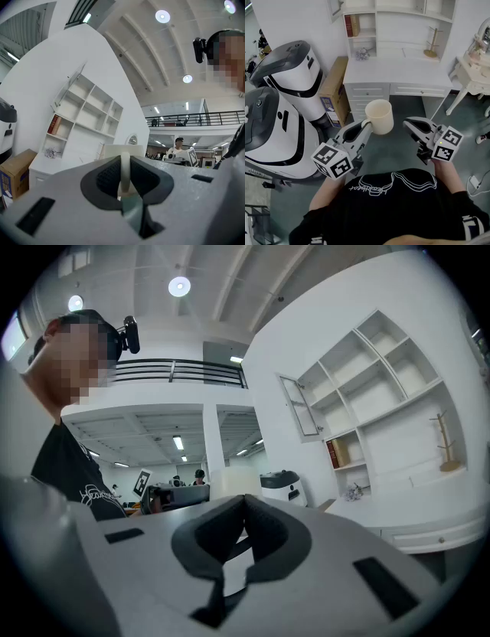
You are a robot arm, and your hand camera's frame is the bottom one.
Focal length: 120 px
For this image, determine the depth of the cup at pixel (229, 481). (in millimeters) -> approx. 158 mm
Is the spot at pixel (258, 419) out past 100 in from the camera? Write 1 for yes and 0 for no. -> 0
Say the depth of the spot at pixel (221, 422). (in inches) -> approx. 106.0 in
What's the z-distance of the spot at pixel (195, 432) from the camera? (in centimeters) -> approx. 303.6 cm
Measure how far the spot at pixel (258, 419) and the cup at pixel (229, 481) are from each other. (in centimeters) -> approx. 198.5 cm
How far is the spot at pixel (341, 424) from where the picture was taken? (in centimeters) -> approx. 87.2 cm
